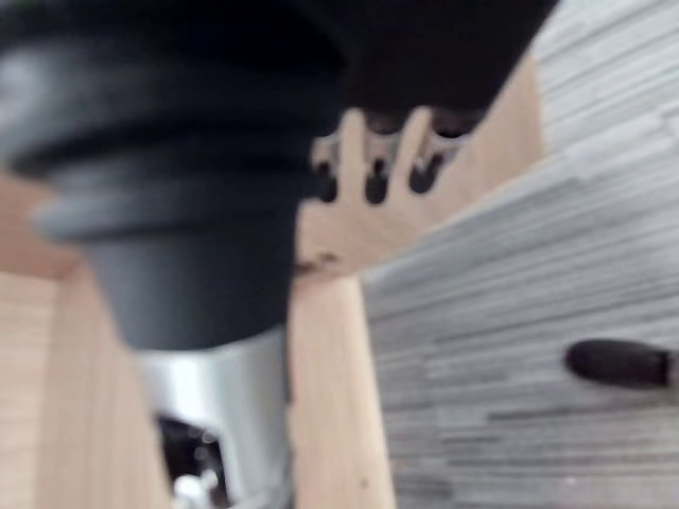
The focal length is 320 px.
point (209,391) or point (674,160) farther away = Point (674,160).
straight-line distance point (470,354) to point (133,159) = 64.0 cm.
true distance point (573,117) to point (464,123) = 70.9 cm.
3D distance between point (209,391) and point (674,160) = 73.6 cm.
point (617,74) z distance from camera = 57.1 cm.
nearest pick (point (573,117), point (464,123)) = Point (464,123).
